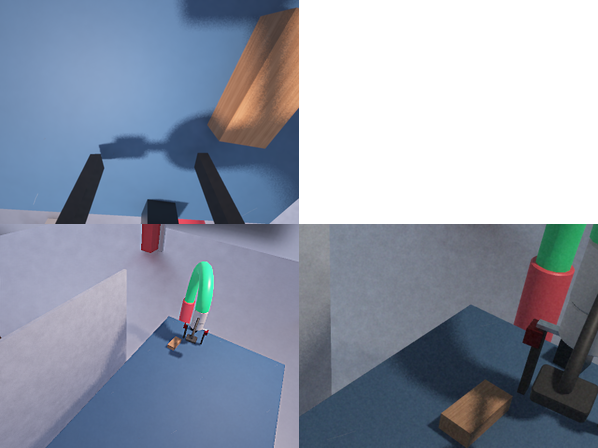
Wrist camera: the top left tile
How far does pixel (240, 7) lie from the point of view of this shot?
[a] 0.15m
[b] 0.51m
[c] 0.08m
[d] 0.28m
c
How far does pixel (139, 10) lie from the point of view of this shot?
[a] 0.02m
[b] 0.08m
[c] 0.04m
[d] 0.01m
b
How far does the block at (261, 84) lie from the point of view of this shot?
[a] 0.14m
[b] 0.05m
[c] 0.03m
[d] 0.08m
d
